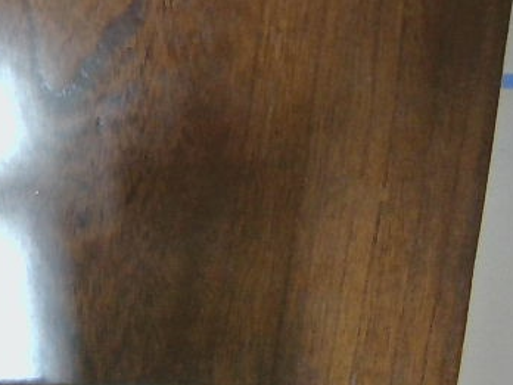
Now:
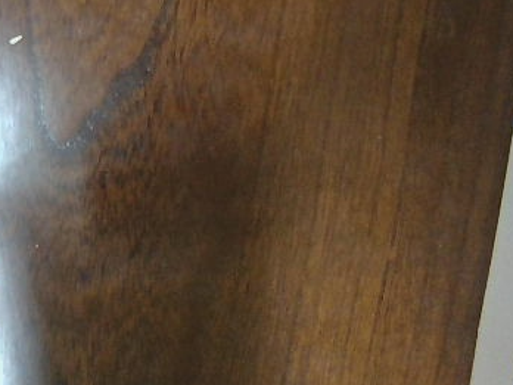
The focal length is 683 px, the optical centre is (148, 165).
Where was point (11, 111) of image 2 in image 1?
[7, 61]
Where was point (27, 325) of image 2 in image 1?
[29, 270]
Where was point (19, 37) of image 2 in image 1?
out of view
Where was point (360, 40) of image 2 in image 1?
out of view
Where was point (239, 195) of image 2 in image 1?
[232, 139]
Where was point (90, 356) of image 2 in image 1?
[91, 299]
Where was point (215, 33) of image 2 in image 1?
out of view
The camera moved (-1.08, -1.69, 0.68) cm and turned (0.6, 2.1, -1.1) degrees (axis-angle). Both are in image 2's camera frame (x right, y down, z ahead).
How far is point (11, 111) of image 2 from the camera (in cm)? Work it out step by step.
Same point in image 1: (7, 61)
Lens distortion: small
With the camera's turn undone = (7, 61) rotated by (-0.6, -2.1, 1.1) degrees = (-17, 65)
Parallax in y = 65 - 111 = -46 px
Pixels from centre = 65 - 165 = -100 px
Depth = (focal length * move down - pixels from centre * move ahead) / parallax = (683 * (-1.69) - (-100) * 0.68) / (-46) = (-1154.27 - (-68)) / (-46) = -1086.27 / (-46) = 23.6 cm
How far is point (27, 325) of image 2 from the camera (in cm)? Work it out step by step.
Same point in image 1: (29, 270)
Lens distortion: small
With the camera's turn undone = (29, 270) rotated by (-0.6, -2.1, 1.1) degrees = (1, 276)
Parallax in y = 276 - 325 = -49 px
Pixels from centre = 276 - 165 = 111 px
Depth = (focal length * move down - pixels from centre * move ahead) / parallax = (683 * (-1.69) - 111 * 0.68) / (-49) = (-1154.27 - 75.48) / (-49) = -1229.75 / (-49) = 25.1 cm
